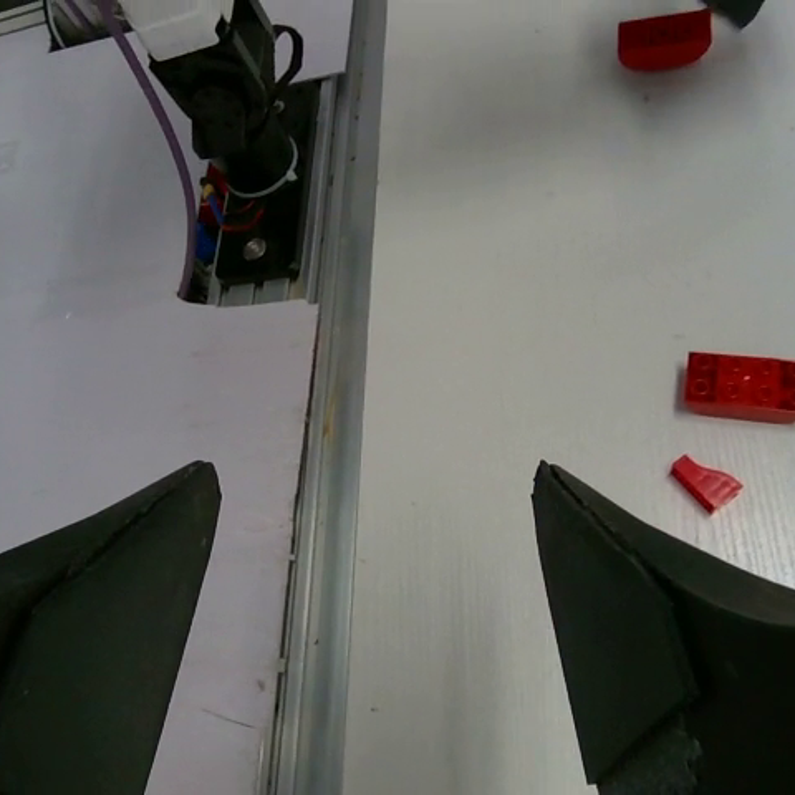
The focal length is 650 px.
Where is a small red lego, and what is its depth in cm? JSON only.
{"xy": [713, 487], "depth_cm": 34.2}
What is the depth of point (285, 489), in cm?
42.8
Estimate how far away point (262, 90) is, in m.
0.436
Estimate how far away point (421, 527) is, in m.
0.395
